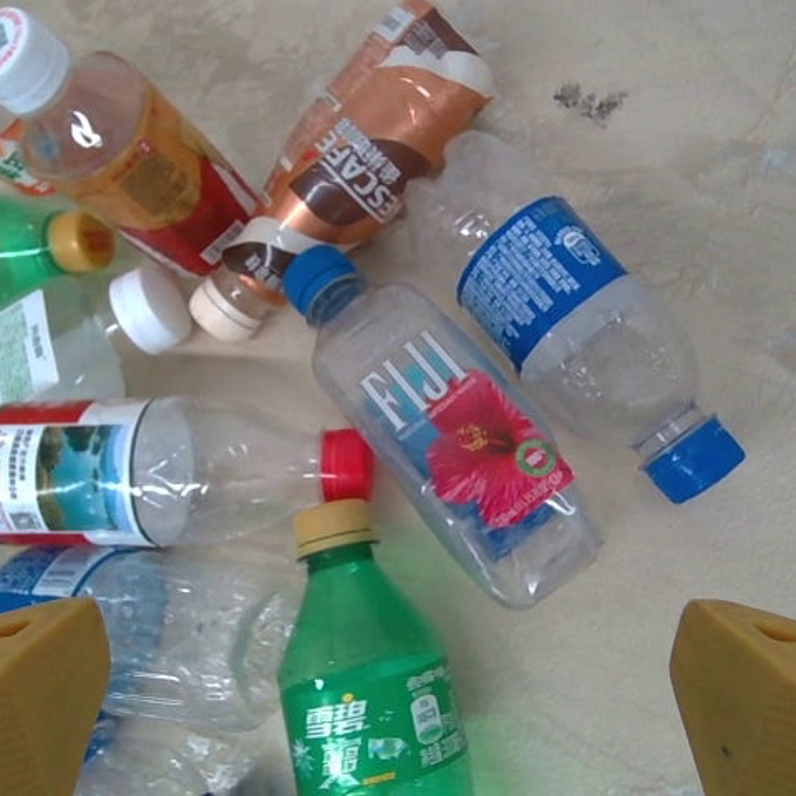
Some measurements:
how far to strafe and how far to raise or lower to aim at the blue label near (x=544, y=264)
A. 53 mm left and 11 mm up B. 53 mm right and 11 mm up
B. 53 mm right and 11 mm up
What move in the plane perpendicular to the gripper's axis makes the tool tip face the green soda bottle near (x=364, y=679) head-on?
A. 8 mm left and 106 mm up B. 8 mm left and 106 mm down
B. 8 mm left and 106 mm down
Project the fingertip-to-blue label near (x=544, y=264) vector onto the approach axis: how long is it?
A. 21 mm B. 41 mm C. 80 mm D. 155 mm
D. 155 mm
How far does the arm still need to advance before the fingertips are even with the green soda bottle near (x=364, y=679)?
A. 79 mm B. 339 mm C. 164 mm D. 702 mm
A. 79 mm
